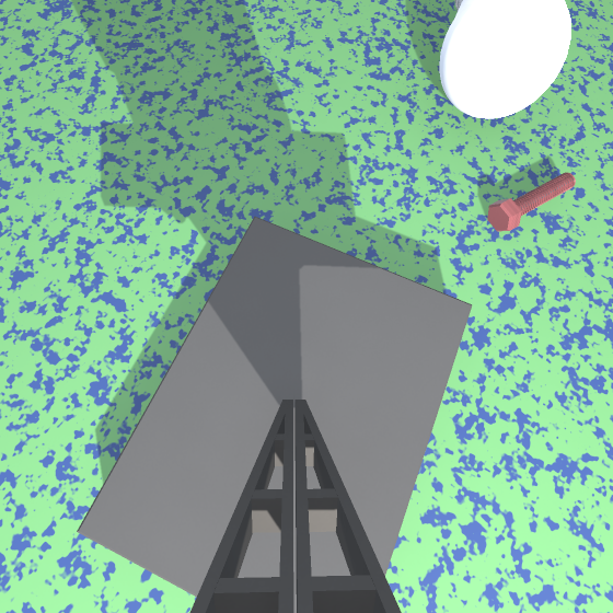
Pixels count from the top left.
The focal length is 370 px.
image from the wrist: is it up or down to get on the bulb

Up.

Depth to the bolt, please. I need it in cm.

15.6 cm.

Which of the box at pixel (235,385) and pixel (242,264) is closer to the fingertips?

The box.

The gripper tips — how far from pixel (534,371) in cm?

9.9 cm.

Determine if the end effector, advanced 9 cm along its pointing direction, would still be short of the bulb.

No.

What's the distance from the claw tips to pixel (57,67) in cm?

21.4 cm.

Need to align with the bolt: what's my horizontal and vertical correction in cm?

Right: 9.2 cm / up: 5.6 cm.

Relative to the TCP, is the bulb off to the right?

Yes.

